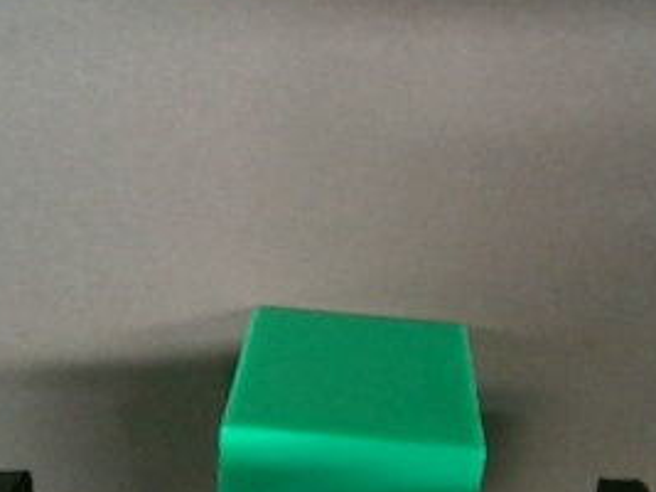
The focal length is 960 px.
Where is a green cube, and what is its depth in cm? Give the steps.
Location: (355, 451)
Edge pixels: (218, 465), (480, 486)
Apparent span = sqrt((480 - 218)^2 + (486 - 465)^2) = 263 px
Physical span ≈ 3.3 cm
Depth = focal length * physical span / apparent span = 960 * 3.3 / 263 = 12.0 cm
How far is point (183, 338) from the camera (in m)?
0.151
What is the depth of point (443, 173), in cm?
14.0
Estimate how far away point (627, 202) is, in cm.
14.1
